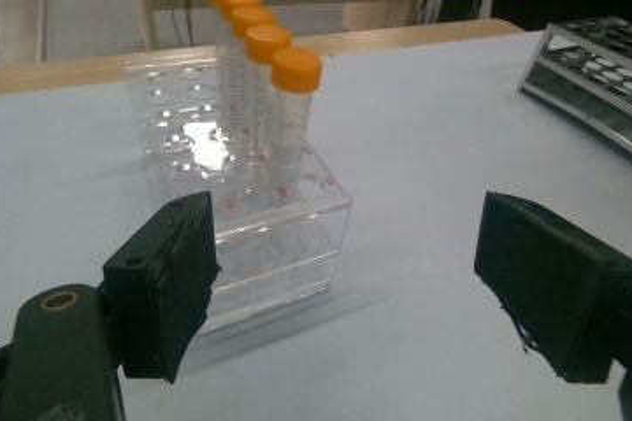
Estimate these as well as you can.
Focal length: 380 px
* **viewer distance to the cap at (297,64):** 6.0 inches.
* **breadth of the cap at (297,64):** 0.8 inches.
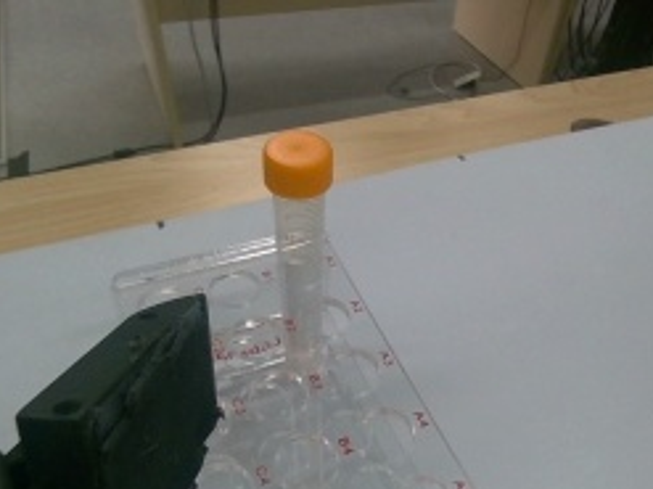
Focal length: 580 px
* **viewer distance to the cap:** 6.6 inches.
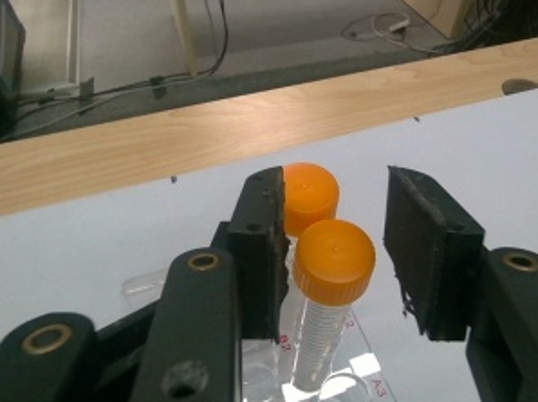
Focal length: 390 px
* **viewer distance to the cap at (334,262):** 3.4 inches.
